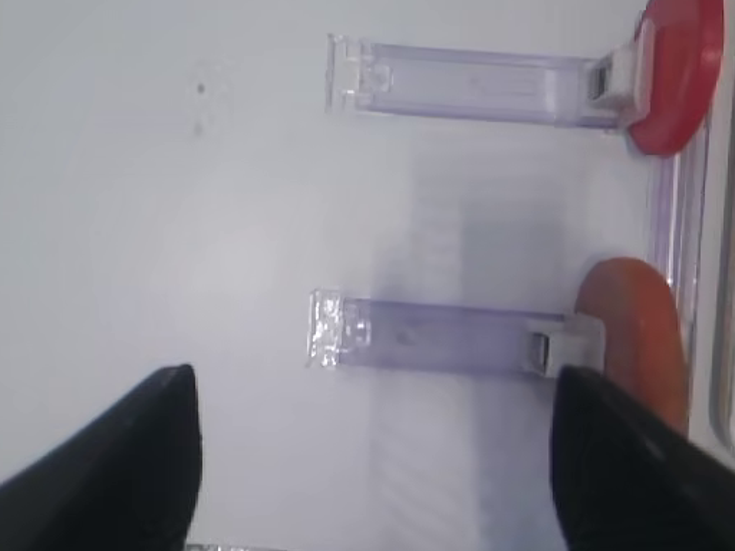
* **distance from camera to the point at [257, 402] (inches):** 13.9
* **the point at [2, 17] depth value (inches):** 13.6
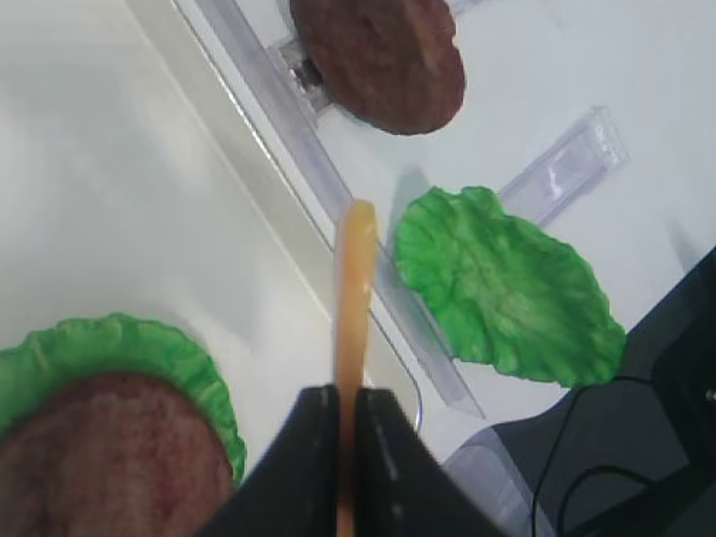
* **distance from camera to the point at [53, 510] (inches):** 9.7
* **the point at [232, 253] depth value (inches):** 12.3
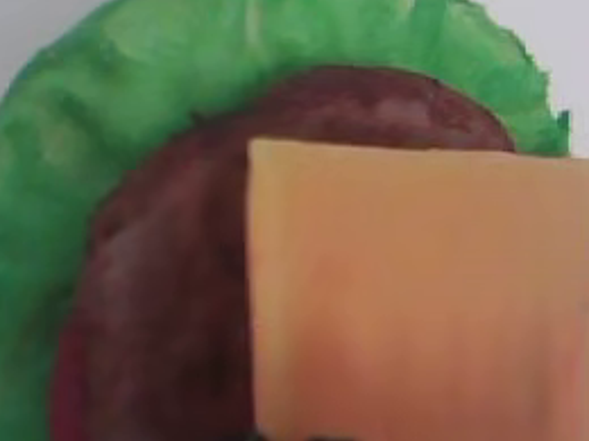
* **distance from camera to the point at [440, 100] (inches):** 6.9
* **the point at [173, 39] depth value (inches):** 7.0
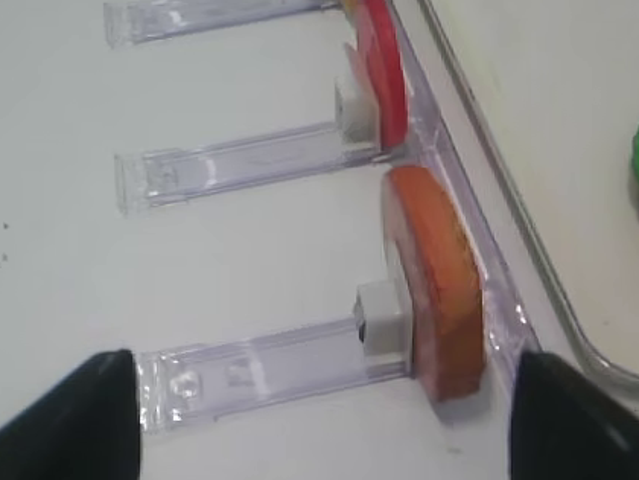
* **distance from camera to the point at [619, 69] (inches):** 17.3
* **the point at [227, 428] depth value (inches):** 13.1
